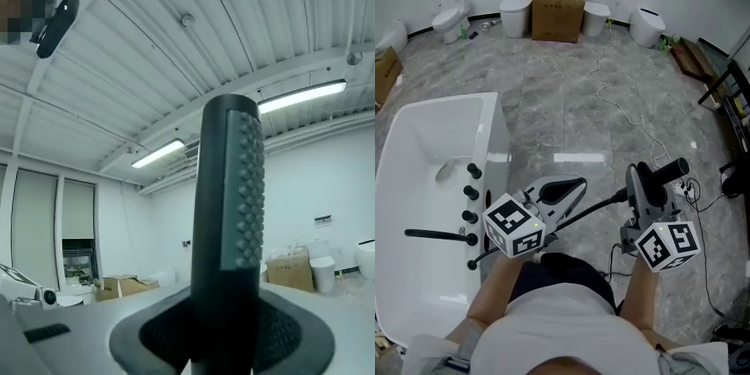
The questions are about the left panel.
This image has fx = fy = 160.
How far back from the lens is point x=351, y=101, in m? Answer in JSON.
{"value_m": 1.72}
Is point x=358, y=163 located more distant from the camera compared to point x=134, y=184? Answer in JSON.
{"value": false}
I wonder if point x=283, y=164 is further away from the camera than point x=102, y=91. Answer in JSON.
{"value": true}
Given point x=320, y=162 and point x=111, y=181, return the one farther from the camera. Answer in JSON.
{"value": "point x=111, y=181"}
